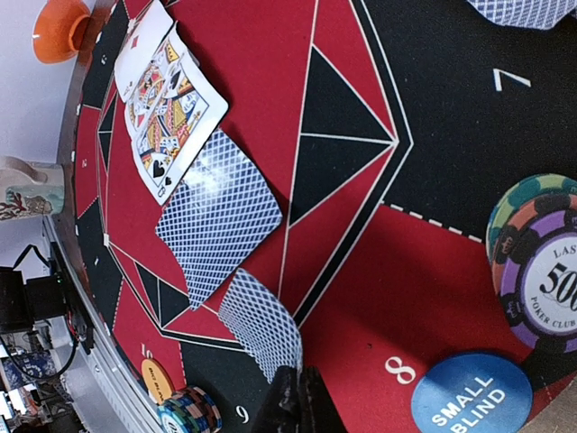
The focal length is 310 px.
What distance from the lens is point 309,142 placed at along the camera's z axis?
12.5 centimetres

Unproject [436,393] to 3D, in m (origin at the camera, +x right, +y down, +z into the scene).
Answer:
(0.055, 0.069, 0.094)

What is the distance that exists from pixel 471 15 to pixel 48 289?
1.652ft

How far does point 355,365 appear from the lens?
0.386ft

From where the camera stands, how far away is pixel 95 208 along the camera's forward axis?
266 mm

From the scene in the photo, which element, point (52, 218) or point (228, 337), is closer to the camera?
point (228, 337)

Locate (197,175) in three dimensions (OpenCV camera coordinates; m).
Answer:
(-0.050, -0.020, 0.157)

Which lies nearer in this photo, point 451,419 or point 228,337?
point 451,419

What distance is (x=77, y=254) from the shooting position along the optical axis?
0.323m

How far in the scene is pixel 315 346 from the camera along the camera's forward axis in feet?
0.422

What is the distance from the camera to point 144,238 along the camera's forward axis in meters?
0.206

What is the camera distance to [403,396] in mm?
105

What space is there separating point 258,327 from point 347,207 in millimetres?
62

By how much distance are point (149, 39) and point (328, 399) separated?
250mm

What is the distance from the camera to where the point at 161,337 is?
0.671 feet

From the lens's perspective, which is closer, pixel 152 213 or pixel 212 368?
pixel 212 368

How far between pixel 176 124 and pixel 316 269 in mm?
115

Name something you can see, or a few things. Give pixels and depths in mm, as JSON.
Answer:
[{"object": "mat", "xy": [361, 298], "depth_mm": 116}]
